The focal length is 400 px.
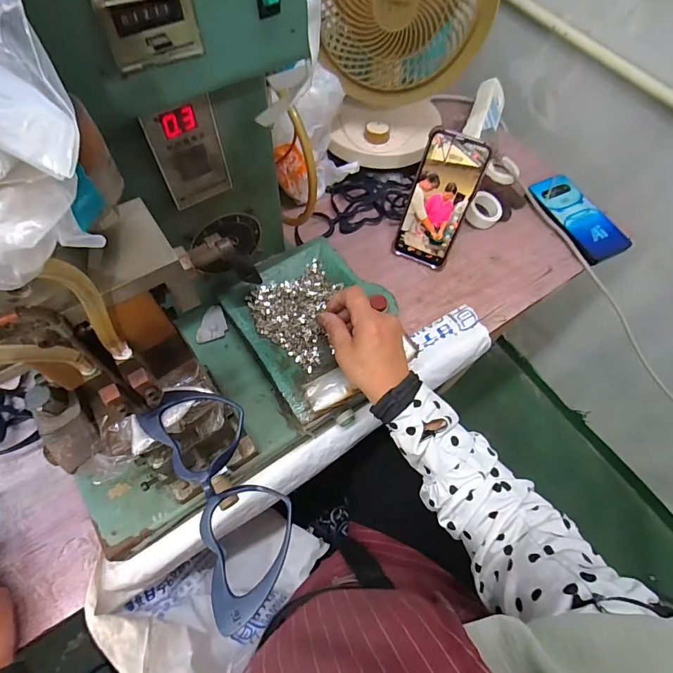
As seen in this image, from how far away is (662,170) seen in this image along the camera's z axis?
2.306ft

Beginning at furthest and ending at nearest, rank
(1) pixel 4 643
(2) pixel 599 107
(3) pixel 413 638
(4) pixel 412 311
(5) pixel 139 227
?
(2) pixel 599 107 > (4) pixel 412 311 > (1) pixel 4 643 > (3) pixel 413 638 > (5) pixel 139 227

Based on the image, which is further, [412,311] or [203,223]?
[412,311]

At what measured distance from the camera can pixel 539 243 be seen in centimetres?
59.6

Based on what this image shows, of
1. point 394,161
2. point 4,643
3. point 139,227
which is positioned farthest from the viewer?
point 394,161

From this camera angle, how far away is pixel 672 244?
75.8 cm

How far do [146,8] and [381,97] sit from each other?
17.23 inches

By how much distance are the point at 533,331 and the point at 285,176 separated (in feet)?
3.159

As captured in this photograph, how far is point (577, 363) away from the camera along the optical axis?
1112 mm

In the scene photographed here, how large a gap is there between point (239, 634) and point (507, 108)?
1.067m

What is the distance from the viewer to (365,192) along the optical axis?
0.611 metres

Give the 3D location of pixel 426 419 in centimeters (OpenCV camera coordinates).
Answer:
(8.2, 7.5, 36.2)

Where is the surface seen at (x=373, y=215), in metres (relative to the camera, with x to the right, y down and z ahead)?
(0.056, -0.182, 0.600)

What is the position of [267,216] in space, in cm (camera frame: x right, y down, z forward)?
(-7.4, -12.8, 42.2)

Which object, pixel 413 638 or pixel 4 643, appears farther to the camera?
pixel 4 643

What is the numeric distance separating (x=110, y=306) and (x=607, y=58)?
89.5 centimetres

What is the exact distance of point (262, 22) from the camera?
223 millimetres

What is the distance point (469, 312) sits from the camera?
1.743ft

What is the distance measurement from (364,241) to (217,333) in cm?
26.1

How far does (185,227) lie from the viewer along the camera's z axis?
368mm

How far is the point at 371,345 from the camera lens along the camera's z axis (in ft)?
1.202

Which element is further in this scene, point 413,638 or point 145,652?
point 145,652

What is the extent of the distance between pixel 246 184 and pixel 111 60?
0.587 ft
